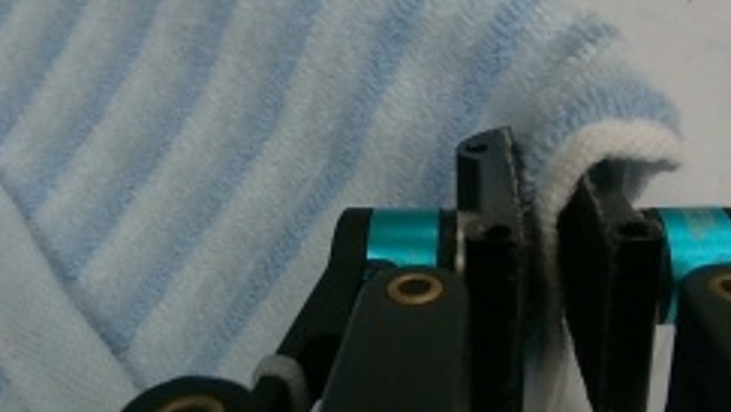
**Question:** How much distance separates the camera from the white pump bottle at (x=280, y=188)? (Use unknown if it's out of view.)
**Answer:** unknown

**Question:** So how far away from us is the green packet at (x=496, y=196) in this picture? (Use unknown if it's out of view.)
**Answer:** unknown

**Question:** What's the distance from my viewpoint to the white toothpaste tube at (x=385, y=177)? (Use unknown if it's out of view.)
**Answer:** unknown

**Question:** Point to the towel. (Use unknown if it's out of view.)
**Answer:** (x=203, y=40)

